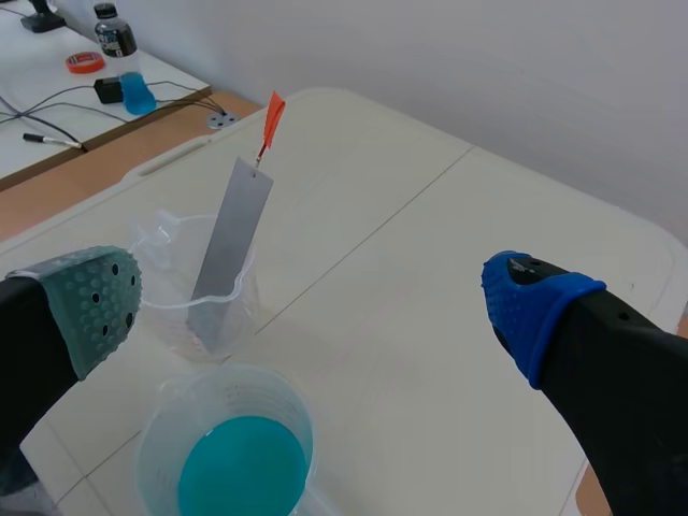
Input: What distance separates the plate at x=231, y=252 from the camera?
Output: 31 centimeters
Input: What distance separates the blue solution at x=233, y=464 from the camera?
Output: 27 centimeters
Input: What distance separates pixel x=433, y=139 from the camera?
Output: 56 centimeters
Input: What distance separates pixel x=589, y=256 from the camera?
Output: 43 centimeters
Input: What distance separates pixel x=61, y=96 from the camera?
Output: 103 centimeters
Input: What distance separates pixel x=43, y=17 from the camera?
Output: 131 centimeters
